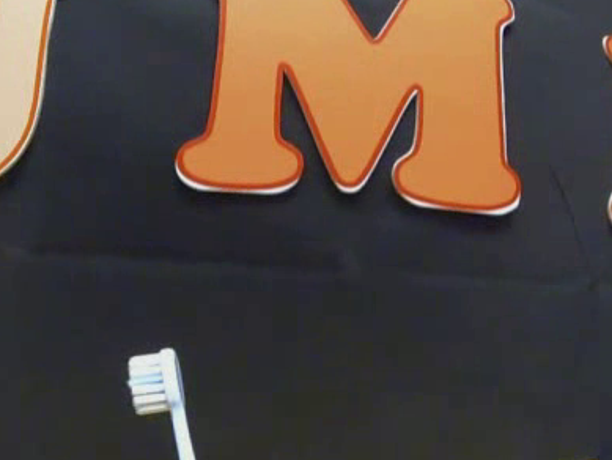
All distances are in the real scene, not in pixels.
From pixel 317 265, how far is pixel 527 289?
0.270 meters

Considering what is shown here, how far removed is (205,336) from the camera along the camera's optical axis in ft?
1.584

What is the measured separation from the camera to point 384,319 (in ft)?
1.708

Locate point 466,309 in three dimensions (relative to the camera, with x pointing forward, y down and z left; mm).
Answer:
(542, 95, -184)

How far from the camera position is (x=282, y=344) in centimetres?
50.0

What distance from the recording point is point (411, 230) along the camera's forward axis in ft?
1.702

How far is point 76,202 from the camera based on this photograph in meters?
0.447

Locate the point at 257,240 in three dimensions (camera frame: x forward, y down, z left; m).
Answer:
(0.485, 0.011, 0.047)

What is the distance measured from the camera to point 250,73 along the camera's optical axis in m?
0.473

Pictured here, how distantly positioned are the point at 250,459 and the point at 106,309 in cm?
25.1

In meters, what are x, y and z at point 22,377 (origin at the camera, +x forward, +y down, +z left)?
(0.445, 0.173, 0.294)

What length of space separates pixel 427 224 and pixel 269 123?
0.198 meters

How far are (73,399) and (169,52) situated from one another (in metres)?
0.420

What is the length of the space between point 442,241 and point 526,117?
0.666 ft

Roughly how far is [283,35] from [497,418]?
0.562m

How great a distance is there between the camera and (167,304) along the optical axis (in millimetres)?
472

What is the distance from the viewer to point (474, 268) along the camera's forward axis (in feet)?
1.772

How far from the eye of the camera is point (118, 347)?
0.465 m
